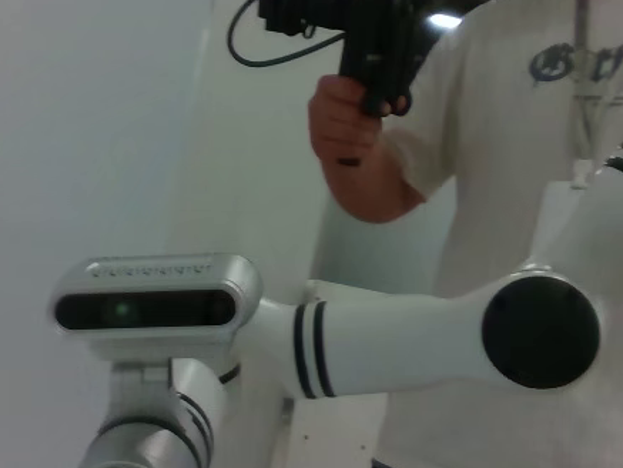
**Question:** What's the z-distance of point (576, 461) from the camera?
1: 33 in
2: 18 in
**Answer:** 1: 33 in

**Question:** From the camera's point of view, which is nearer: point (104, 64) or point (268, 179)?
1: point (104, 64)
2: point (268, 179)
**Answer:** 1: point (104, 64)

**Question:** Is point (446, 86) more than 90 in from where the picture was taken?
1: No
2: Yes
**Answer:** 1: No

